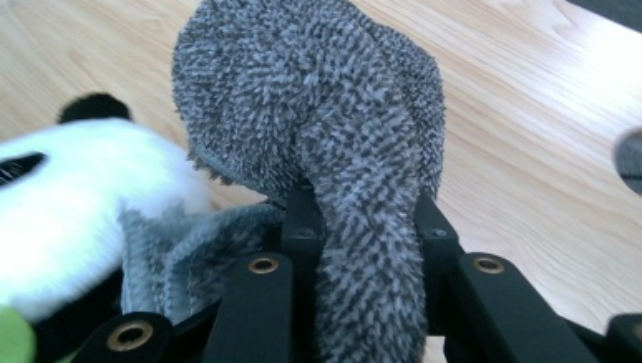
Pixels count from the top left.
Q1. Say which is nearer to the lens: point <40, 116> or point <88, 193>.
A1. point <88, 193>

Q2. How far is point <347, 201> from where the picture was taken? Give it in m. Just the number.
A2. 0.077

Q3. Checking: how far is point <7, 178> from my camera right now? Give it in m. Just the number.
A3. 0.138

